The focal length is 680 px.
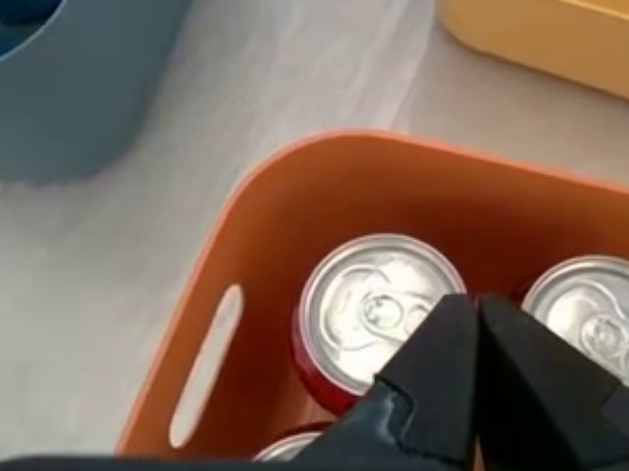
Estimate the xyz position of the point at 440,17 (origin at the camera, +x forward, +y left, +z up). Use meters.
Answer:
(0.406, -0.078, 0.133)

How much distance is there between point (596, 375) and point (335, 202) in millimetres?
203

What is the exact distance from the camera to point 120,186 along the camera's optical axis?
406mm

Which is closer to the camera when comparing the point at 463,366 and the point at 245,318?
the point at 463,366

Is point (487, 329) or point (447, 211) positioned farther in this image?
point (447, 211)

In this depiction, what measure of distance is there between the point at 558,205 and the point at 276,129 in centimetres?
20.5

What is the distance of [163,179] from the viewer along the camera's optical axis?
1.326ft

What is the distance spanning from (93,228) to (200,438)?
0.579ft

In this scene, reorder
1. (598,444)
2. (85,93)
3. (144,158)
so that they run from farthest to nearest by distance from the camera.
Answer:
1. (144,158)
2. (85,93)
3. (598,444)

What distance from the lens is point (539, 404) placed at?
0.067 metres

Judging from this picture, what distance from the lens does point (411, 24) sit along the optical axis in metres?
0.431

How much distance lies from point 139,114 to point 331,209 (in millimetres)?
183

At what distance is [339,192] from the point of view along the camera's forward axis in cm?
26.8

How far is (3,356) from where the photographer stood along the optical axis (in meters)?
0.372

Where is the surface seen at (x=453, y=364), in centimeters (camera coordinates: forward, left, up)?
(7.8, -1.6, -1.5)

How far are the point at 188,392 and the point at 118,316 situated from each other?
0.120 m

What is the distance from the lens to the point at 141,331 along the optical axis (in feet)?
1.206

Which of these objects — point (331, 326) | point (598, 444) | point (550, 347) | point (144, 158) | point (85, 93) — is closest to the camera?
point (598, 444)

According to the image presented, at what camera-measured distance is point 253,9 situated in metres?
0.451

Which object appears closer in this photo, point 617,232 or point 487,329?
point 487,329

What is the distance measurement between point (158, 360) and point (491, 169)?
0.429 ft

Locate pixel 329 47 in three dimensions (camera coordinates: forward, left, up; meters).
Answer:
(0.431, -0.010, 0.120)

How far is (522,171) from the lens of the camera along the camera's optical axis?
0.776 ft
